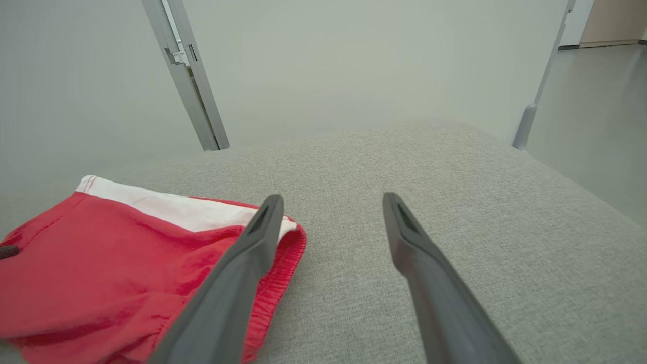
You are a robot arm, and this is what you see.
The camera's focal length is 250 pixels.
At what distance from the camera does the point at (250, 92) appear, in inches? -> Around 25.0 inches.
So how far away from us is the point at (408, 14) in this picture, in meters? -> Around 0.586 meters.
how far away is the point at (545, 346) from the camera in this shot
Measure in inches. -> Around 5.6 inches.
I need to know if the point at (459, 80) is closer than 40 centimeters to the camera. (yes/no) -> No.
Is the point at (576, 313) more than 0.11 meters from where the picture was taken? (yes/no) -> Yes.
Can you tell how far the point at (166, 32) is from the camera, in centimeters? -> Around 53.8 centimeters.
